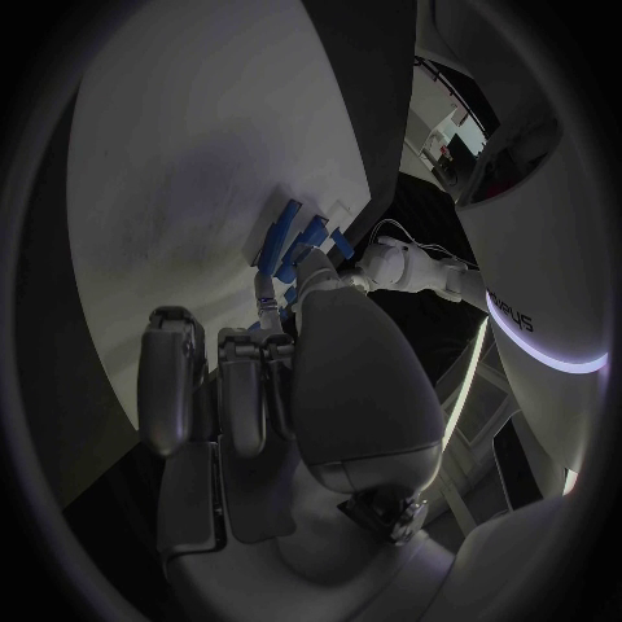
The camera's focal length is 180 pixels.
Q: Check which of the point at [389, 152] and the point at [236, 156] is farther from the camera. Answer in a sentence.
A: Of the point at [389, 152] and the point at [236, 156], the camera is farther from the point at [389, 152].
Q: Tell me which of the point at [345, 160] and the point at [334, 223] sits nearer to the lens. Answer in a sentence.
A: When the point at [345, 160] and the point at [334, 223] are compared by distance to the camera, the closer is the point at [345, 160].
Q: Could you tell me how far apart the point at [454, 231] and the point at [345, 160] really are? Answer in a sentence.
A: The 3D distance between the point at [454, 231] and the point at [345, 160] comes to 1.490 m.
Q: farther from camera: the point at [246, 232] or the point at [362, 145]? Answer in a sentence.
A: Depth comparison of the point at [246, 232] and the point at [362, 145]: the farther is the point at [362, 145].
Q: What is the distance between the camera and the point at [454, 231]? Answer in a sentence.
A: The distance from the camera to the point at [454, 231] is 1.034 m.
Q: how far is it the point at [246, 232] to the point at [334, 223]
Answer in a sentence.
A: Taking depth into account, the point at [246, 232] and the point at [334, 223] are 0.158 m apart.
